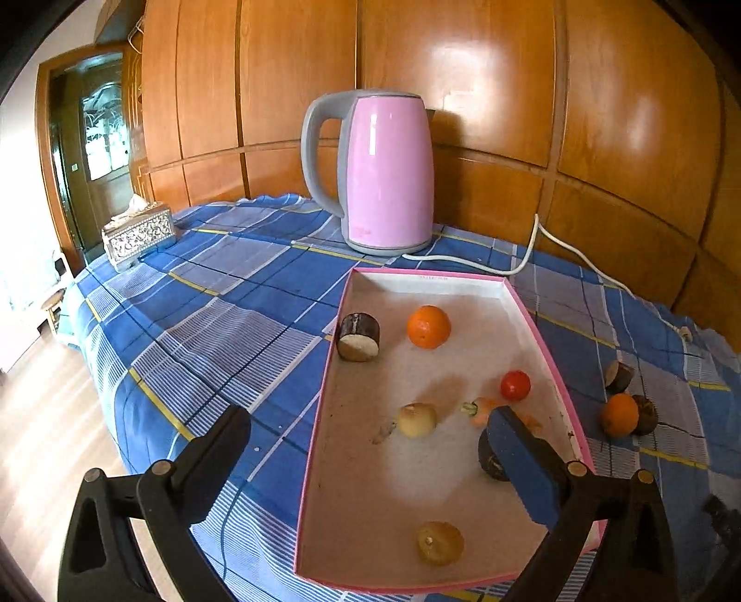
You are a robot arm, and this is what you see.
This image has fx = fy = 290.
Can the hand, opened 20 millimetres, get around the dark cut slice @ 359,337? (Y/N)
N

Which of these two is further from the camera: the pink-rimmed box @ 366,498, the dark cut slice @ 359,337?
The dark cut slice

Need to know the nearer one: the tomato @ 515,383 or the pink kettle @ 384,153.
The tomato

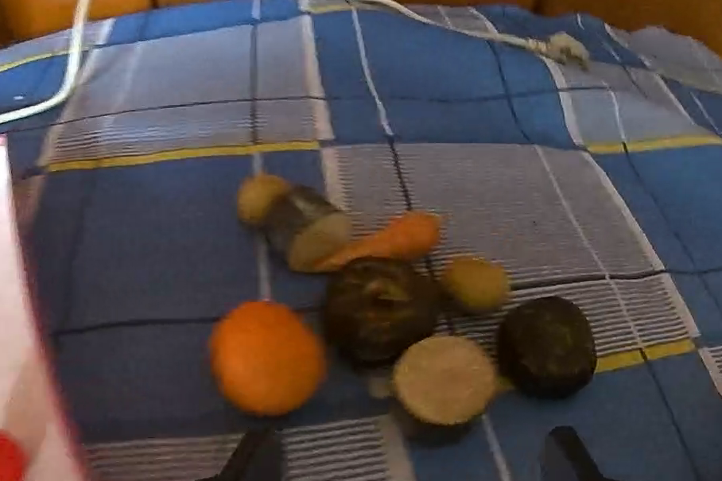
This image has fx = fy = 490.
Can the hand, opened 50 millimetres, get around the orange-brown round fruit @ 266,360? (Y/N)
Y

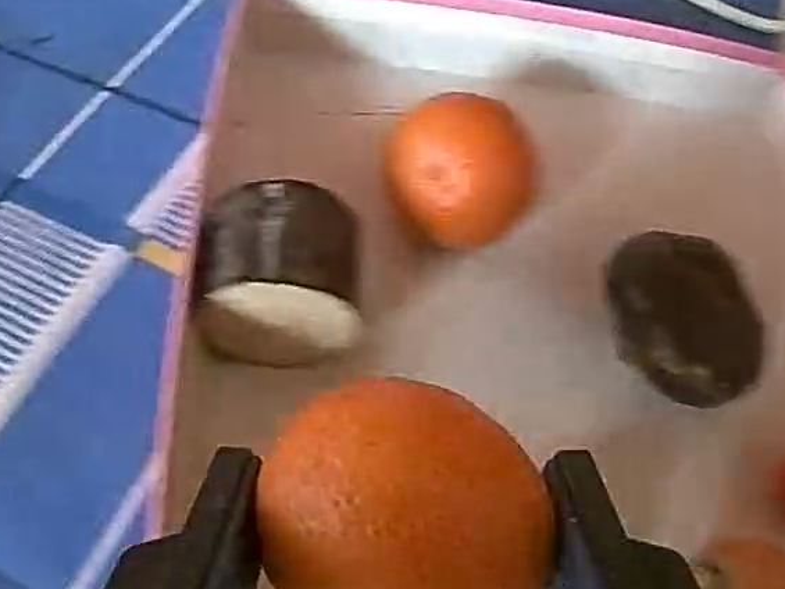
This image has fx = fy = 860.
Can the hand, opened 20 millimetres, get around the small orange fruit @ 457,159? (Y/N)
N

